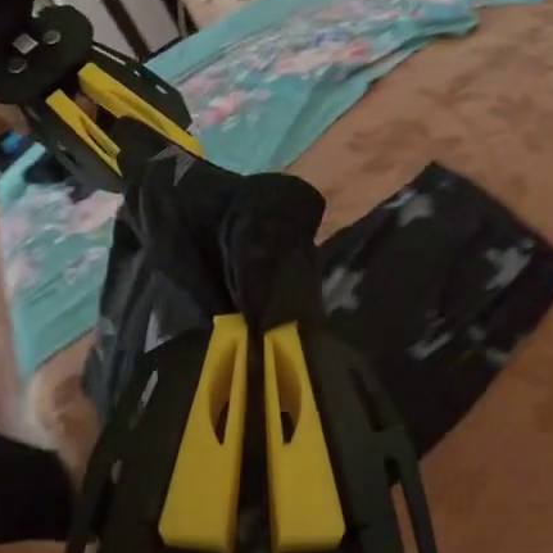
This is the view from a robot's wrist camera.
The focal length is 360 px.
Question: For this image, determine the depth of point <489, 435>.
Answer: Its depth is about 0.252m.

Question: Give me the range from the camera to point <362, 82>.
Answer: The depth is 0.594m.

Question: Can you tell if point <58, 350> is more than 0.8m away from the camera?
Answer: No.

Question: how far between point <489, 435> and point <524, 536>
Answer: Estimated: 0.090m.

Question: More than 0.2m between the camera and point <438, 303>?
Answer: Yes.

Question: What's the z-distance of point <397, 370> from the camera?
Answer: I'd say 0.307m.

